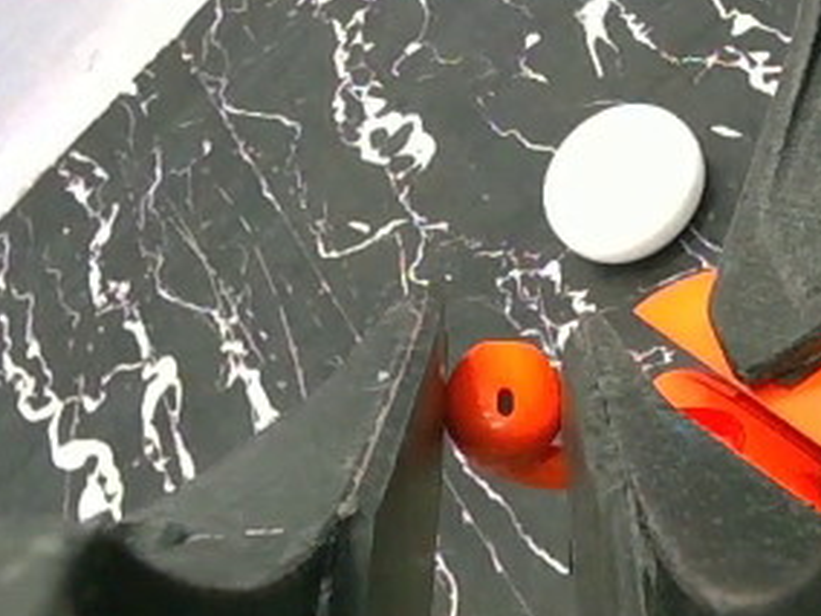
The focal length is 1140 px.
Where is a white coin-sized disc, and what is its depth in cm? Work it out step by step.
Pixel: (625, 180)
Edges: (624, 105), (624, 261)
Apparent size = 261 - 105 = 156 px
Real size ≈ 4.8 cm
Depth = focal length * real size / apparent size = 1140 * 4.8 / 156 = 35.1 cm
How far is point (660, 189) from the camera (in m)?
0.32
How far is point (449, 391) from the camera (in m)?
0.14
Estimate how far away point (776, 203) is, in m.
0.14
